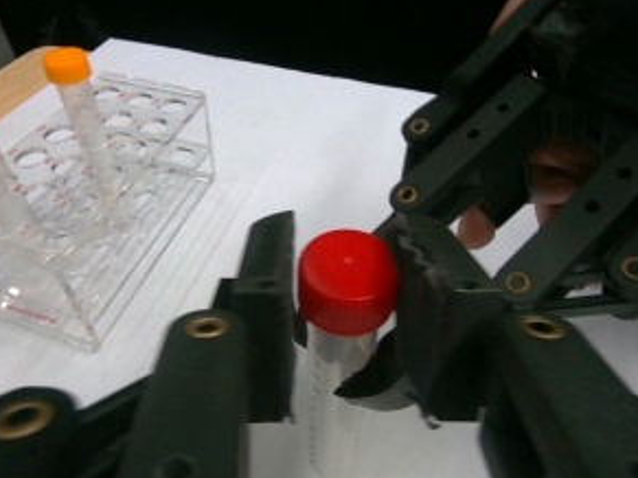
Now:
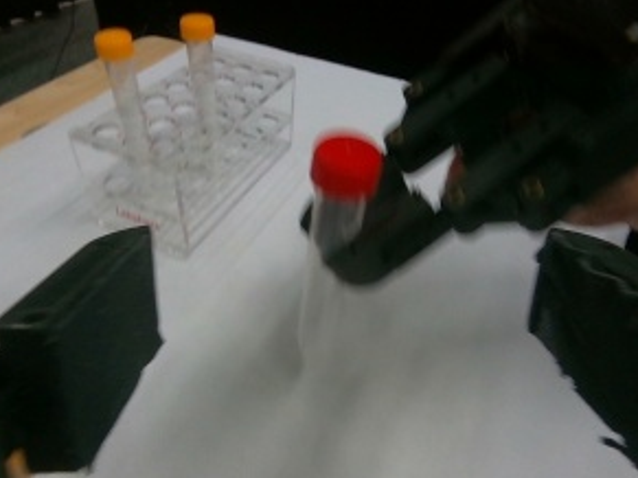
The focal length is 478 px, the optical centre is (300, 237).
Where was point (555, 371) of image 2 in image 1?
hidden
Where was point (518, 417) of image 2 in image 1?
out of view
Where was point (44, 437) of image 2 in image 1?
on the gripper
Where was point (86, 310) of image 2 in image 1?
on the gripper
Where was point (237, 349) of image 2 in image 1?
hidden
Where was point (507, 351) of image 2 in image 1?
hidden
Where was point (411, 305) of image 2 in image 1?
hidden
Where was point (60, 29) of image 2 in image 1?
out of view
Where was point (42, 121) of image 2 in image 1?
out of view
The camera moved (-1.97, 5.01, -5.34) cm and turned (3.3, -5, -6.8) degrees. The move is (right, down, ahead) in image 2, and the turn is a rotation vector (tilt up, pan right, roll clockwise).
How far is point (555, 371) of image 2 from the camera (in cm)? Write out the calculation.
Same point in image 1: hidden, so can't triangulate
Depth by eye ≈ 26.5 cm
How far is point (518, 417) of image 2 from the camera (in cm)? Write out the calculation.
Same point in image 1: out of view, so can't triangulate
Depth by eye ≈ 24.5 cm
